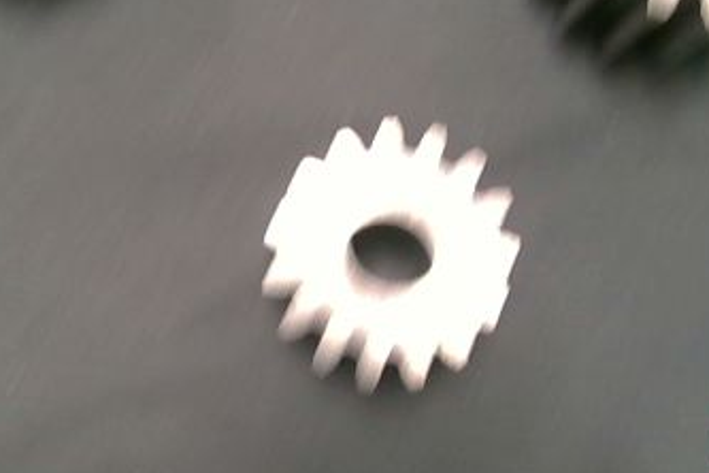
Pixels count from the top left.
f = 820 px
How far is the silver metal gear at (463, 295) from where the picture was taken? About 138 millimeters
